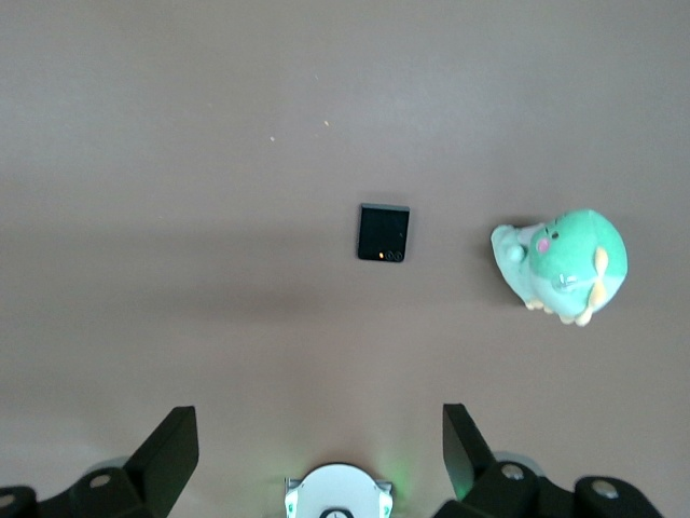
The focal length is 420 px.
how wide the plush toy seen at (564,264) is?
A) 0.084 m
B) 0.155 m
B
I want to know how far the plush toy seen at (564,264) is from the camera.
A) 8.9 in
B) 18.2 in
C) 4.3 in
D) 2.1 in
B
